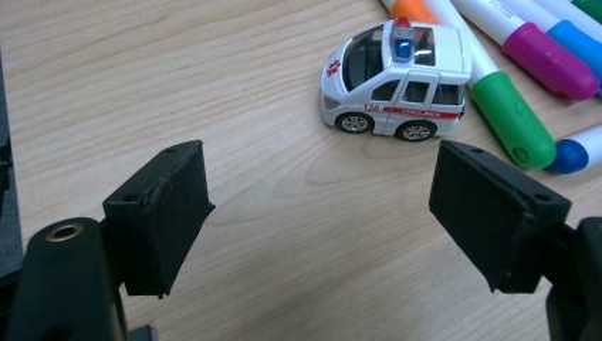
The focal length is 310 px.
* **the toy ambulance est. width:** 6.0cm
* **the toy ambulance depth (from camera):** 12.1cm
